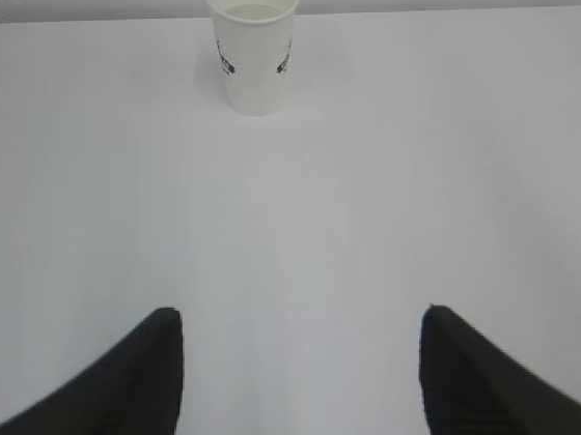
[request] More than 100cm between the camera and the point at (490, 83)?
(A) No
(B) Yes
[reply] (A)
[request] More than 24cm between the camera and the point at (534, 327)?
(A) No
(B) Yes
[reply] (B)
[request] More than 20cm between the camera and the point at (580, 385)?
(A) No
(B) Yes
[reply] (B)
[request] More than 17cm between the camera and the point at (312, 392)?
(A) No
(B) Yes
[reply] (B)
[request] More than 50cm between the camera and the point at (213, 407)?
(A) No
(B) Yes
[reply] (A)
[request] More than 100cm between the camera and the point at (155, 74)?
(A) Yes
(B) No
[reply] (B)
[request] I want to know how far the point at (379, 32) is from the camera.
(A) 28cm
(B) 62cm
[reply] (B)
